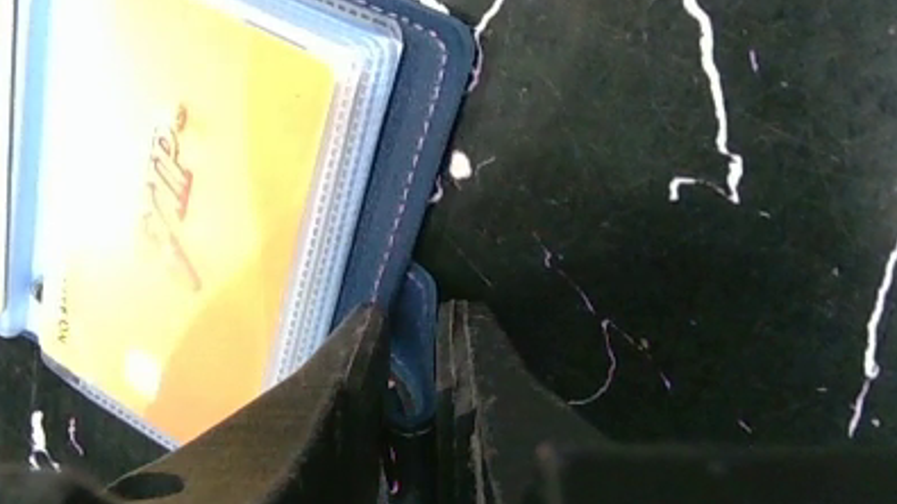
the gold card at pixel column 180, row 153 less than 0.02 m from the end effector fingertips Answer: No.
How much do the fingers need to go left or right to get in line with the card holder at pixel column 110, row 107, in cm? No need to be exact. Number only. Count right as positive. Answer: -5
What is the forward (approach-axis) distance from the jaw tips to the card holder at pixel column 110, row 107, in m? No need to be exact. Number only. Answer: 0.03
